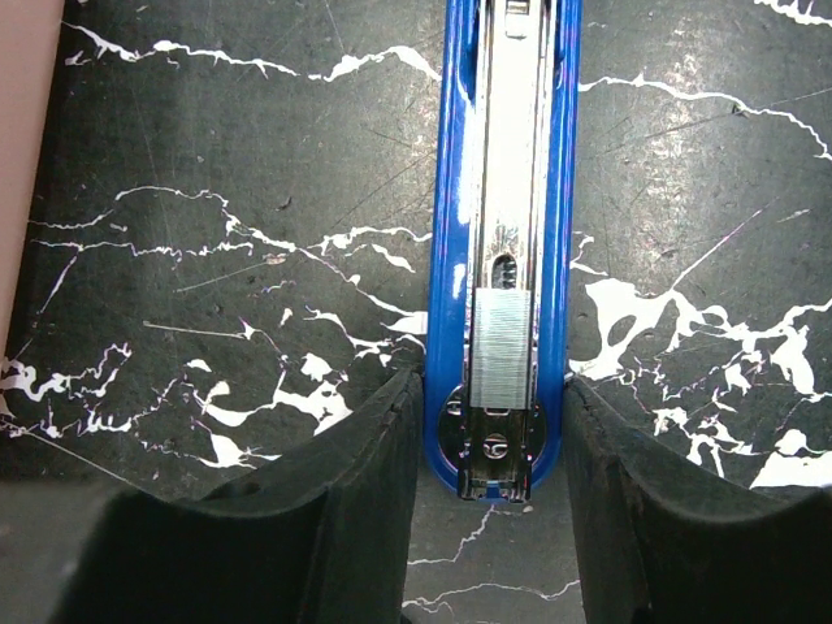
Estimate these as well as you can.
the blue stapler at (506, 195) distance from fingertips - 4.9 centimetres.
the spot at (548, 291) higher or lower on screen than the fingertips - Higher.
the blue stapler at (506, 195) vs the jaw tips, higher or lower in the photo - Higher.
